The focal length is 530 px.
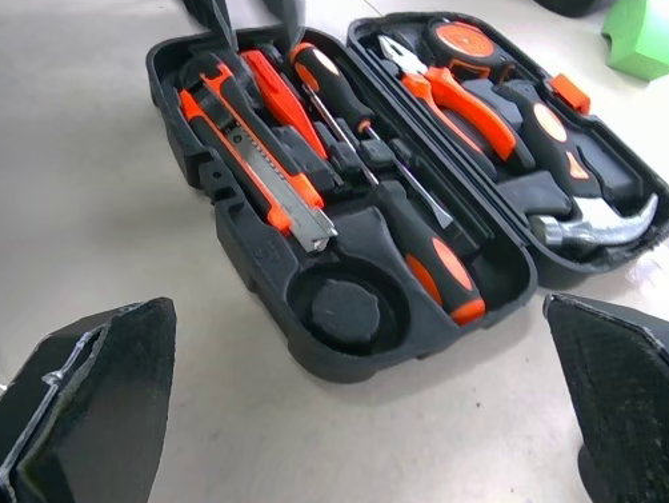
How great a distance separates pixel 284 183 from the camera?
0.902 feet

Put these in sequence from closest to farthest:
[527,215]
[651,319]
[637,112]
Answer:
[651,319]
[527,215]
[637,112]

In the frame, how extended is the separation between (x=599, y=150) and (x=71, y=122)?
0.343 meters

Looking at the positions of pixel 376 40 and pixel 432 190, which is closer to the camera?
pixel 432 190

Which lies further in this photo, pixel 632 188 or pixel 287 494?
pixel 632 188

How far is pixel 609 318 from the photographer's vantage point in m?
0.082

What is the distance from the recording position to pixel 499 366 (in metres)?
0.264

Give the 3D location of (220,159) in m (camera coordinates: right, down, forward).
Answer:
(-0.060, -0.049, 0.276)

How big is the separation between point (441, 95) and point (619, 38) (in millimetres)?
249

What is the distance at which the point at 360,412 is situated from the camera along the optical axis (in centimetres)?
23.4

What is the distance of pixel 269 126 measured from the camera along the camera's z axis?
1.045ft

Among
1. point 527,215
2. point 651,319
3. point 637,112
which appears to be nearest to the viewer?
point 651,319

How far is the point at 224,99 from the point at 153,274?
0.113 meters

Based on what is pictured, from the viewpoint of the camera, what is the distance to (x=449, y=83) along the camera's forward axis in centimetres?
35.9

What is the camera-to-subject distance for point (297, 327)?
22.8 centimetres

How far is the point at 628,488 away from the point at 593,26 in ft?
1.904

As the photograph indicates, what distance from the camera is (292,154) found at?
11.61 inches

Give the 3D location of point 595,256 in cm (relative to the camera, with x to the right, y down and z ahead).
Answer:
(15.0, 0.3, 31.0)

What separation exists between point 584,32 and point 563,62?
0.077 meters

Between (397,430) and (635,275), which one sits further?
(635,275)

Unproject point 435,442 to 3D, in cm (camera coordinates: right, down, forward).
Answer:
(4.5, 8.5, 23.4)

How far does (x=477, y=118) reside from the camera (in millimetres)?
353
